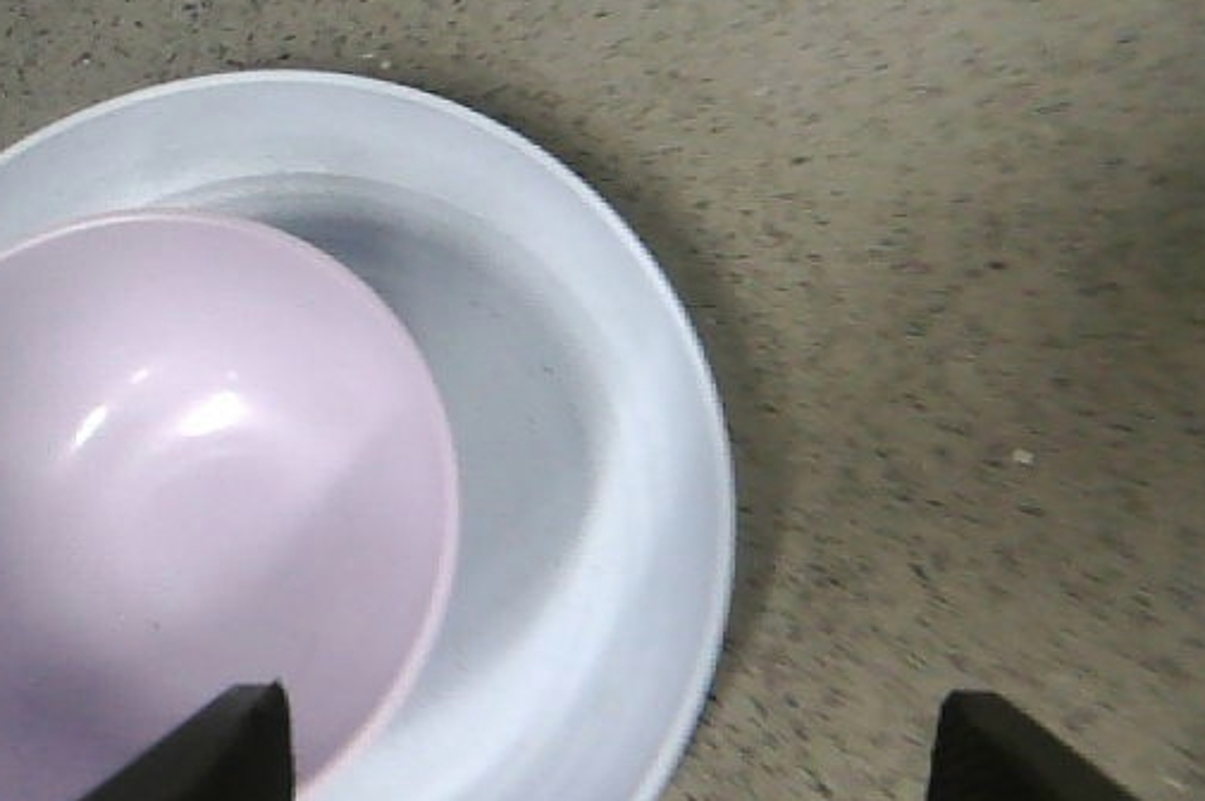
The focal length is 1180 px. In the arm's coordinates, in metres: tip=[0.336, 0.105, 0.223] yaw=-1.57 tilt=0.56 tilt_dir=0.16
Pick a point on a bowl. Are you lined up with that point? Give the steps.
Bowl: at (156, 458)
Spot straight below the gripper: (667, 738)
Offset right in the picture ≈ -0.126 m
Offset up in the picture ≈ 0.064 m
Picture right, in the arm's axes = (cos(yaw), sin(yaw)) = (cos(-1.57), sin(-1.57)) = (0.001, -1.000)
Picture up, in the arm's axes = (-sin(yaw), cos(yaw)) = (1.000, 0.001)
Move = offset right × picture right + offset up × picture up = -0.126 × (0.001, -1.000) + 0.064 × (1.000, 0.001) = (0.064, 0.126) m
Target = tip + move = (0.336, 0.105) + (0.064, 0.126) = (0.400, 0.231) m
Length of the move = √(0.064² + 0.126²) = 0.141 m
Lined up (within 0.02 m)? 0.141 ≥ 0.02, so no
